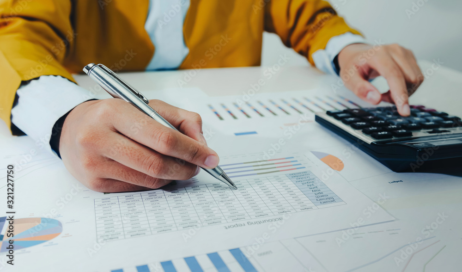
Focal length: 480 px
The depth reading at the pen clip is 31 cm.
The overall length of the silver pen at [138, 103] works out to 12 cm.
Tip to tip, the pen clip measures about 4 cm.
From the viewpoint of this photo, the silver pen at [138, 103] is 30 cm away.
